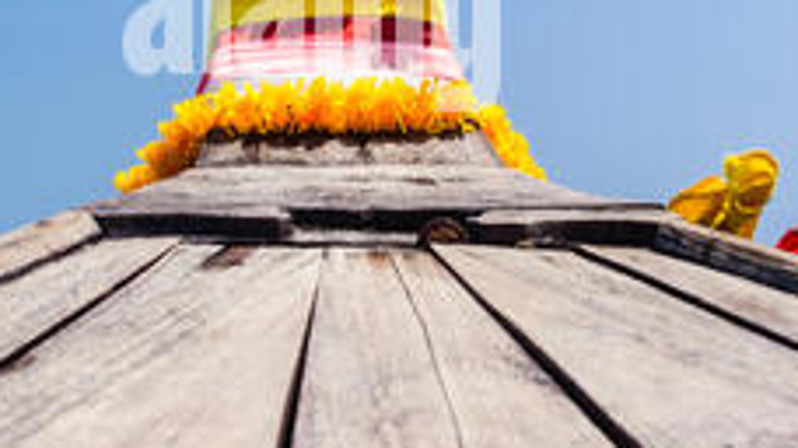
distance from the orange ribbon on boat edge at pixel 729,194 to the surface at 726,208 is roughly 1.3 centimetres
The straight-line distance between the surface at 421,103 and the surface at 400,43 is 24.2 centimetres.
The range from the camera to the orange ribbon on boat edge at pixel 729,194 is 104.5 centimetres.
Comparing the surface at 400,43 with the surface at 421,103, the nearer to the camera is the surface at 421,103.
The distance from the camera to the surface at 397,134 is 100.3 centimetres.
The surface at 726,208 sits 104.3 centimetres from the camera.
